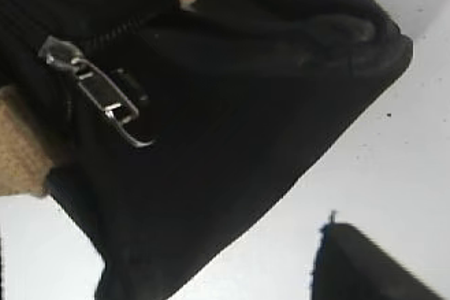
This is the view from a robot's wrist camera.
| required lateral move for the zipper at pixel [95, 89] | left |
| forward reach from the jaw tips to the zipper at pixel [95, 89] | 0.06 meters |
